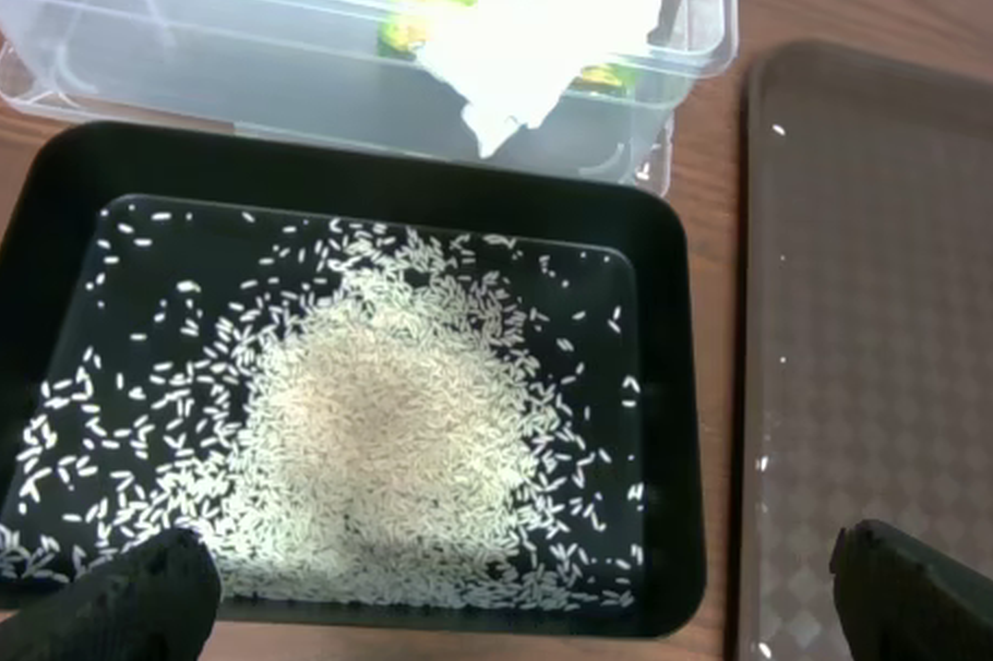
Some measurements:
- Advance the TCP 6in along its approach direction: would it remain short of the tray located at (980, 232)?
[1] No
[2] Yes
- 2
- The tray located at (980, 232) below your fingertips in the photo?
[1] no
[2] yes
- 1
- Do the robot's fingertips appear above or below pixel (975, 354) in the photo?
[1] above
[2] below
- 2
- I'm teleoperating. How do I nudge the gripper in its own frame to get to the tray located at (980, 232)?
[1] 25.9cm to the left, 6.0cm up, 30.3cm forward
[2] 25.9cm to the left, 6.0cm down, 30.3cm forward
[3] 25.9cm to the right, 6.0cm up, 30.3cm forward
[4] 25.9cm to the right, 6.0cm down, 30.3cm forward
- 4
